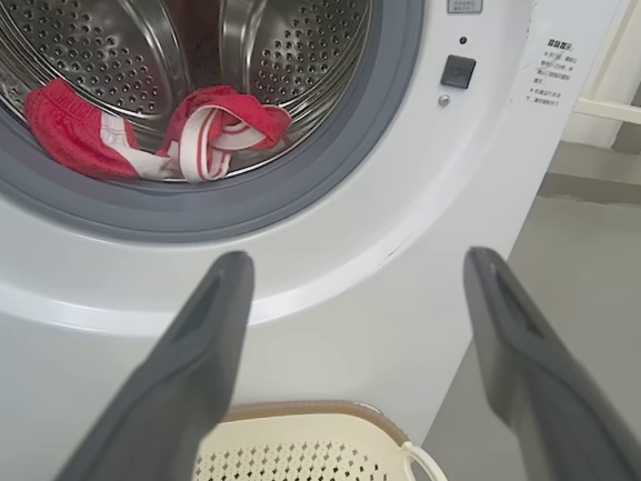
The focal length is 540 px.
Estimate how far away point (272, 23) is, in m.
0.621
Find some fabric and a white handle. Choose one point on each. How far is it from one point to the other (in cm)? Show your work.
Fabric: pixel (226, 124), depth ≈ 45.1 cm
White handle: pixel (413, 449), depth ≈ 47.0 cm
Gap in the image plane ≈ 32.3 cm
Depth gap = 47.0 - 45.1 = 1.9 cm
Straight-line distance = √(gap in the image plane² + depth gap²) = √(32.3² + 1.9²) = 32.4 cm
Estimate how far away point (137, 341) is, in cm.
42.8
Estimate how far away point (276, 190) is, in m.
0.406
